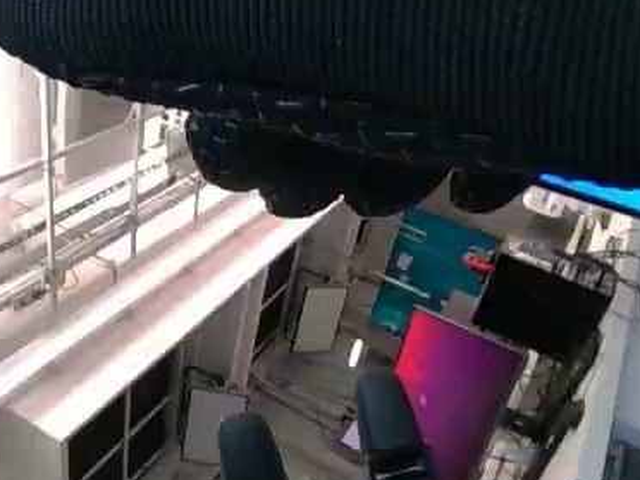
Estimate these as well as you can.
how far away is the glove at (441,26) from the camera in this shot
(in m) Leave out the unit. 0.063
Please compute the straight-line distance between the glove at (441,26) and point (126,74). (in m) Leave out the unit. 0.036
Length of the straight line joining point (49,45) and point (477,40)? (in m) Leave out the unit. 0.048
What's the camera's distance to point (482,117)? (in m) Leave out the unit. 0.065
